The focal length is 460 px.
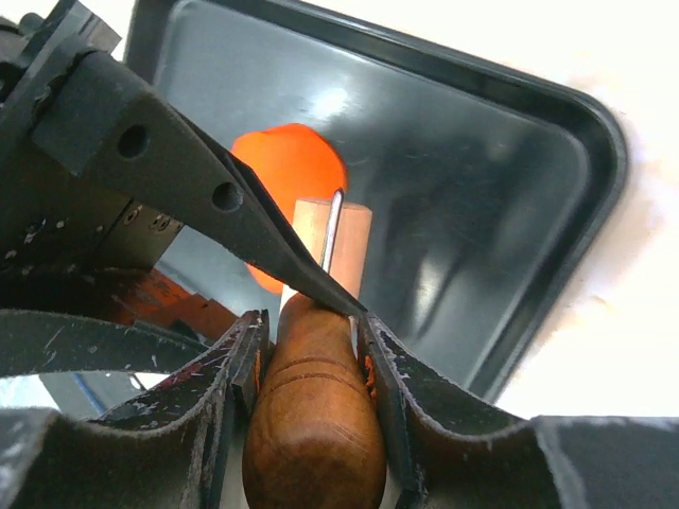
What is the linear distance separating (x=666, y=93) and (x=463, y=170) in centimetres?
9.6

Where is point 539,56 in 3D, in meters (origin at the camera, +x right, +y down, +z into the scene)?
(0.100, -0.100, 0.233)

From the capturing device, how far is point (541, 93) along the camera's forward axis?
0.700 feet

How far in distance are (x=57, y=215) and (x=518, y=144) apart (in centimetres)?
21.4

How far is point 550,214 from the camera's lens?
23.8 cm

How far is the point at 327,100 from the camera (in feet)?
0.958

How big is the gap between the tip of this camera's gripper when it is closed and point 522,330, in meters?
0.149

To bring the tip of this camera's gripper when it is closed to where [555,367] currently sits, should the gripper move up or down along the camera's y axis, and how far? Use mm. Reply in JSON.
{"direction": "down", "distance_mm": 38}

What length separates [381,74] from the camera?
0.273 meters

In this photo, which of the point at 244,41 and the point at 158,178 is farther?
the point at 244,41

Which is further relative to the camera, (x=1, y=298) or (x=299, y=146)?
(x=299, y=146)

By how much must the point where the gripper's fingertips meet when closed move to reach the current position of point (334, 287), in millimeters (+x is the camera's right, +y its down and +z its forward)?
(7, -10, 9)

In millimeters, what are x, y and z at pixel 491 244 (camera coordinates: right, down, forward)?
(83, -6, 253)

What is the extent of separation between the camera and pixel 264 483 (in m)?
0.063

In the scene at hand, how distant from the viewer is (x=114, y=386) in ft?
1.427

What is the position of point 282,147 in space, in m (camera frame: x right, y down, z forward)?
(-0.038, -0.071, 0.305)

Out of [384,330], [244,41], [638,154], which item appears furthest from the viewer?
[244,41]

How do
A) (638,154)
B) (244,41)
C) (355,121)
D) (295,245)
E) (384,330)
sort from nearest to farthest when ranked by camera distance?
(384,330) → (295,245) → (638,154) → (355,121) → (244,41)

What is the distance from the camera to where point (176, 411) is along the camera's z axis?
7.2 cm

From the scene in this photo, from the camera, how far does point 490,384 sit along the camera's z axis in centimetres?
26.2

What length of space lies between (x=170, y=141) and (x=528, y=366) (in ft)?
0.735

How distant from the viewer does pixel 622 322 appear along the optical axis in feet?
0.749

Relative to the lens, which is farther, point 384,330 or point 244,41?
point 244,41

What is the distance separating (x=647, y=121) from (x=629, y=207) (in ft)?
0.131

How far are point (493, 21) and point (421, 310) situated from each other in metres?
0.162

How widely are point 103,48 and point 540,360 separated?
24.2 cm

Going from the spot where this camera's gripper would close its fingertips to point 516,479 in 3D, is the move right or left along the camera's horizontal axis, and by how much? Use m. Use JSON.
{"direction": "right", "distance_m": 0.020}
